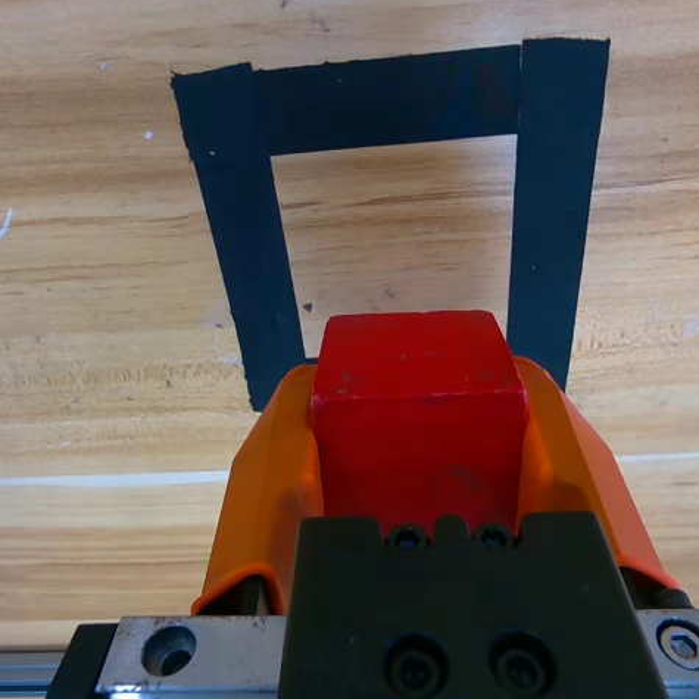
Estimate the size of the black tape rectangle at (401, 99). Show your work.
Actual span ≈ 6.0 cm
Edge pixels: (268, 112), (517, 89)
Apparent span = √((517 − 268)² + (112 − 89)²) = 250 px
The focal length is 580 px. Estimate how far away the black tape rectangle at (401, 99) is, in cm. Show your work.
Depth = focal length × actual span ÷ apparent span = 580 × 6.0 ÷ 250 = 13.9 cm
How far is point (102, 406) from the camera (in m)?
0.20
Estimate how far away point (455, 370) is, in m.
0.12
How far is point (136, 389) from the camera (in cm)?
19.0
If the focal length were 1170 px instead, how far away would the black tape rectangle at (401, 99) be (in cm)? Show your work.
Depth = focal length × actual span ÷ apparent span = 1170 × 6.0 ÷ 250 = 28.1 cm
